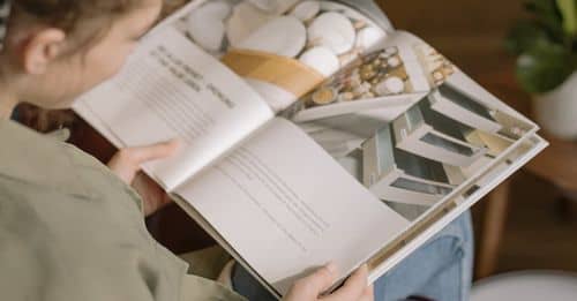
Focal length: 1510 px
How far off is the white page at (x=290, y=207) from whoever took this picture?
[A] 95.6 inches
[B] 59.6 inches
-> [B]
